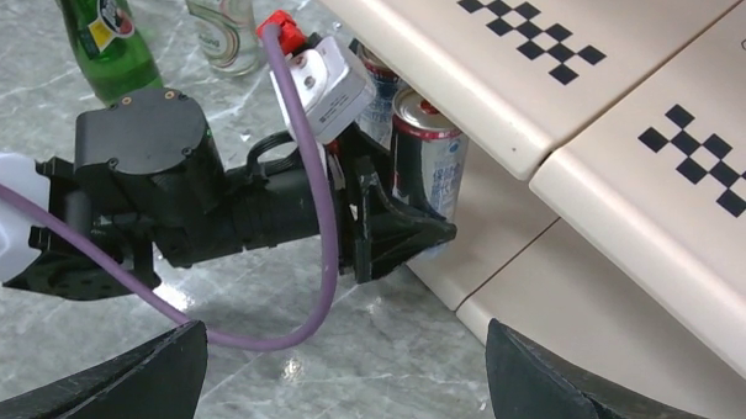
Suppose the right side of the image were blacked out. Would the green bottle at x=114, y=57 be hidden? Return JSON.
=> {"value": "no"}
After a vertical flip (top swapped with bottom), which half of the image would the green bottle at x=114, y=57 be in, right or left? Return JSON.
=> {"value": "left"}
